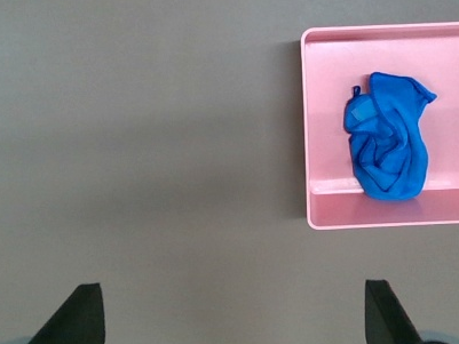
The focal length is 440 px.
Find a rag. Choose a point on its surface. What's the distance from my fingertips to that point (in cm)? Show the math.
Where the fingertips would meet: at (234, 289), depth ≈ 16.4 cm
Rag: at (389, 136), depth ≈ 58.9 cm
Forward = object depth - fingertip depth = 58.9 - 16.4 = 42.5 cm
Right of the fingertips ≈ 17.8 cm
Down from the fingertips ≈ -4.9 cm
Total distance = √(forward² + right² + down²) = √(42.5² + 17.8² + (-4.9)²) = 46.3 cm
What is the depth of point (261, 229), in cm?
64.2
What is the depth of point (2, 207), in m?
0.647
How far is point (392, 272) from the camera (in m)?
0.648
